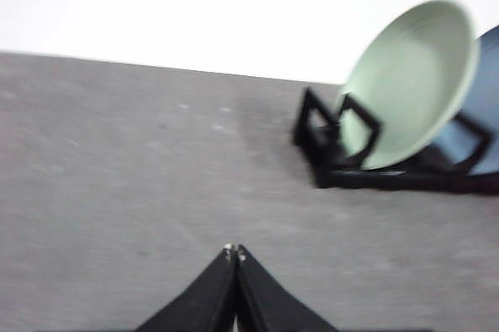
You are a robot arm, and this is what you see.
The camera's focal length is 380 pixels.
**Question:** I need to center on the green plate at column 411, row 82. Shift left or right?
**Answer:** That's right.

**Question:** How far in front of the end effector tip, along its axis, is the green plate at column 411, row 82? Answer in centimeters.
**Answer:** That'd be 34.9cm.

